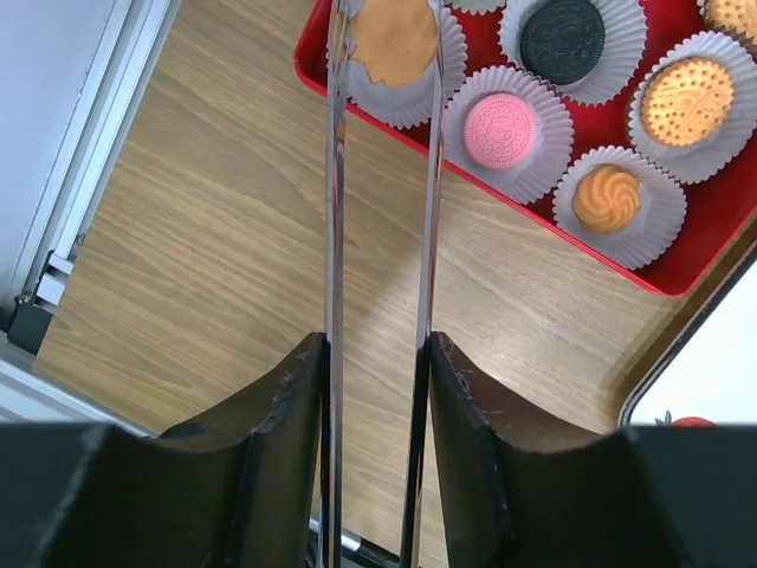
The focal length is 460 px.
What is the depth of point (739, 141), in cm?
26.6
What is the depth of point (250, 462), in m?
0.06
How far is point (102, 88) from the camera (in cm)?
31.7
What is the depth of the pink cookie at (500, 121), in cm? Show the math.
True size ≈ 4.3 cm
Opposite edges: (500, 94), (500, 168)
Apparent size = 168 − 94 = 74 px
Depth = focal length × true size / apparent size = 460 × 4.3 / 74 = 26.7 cm
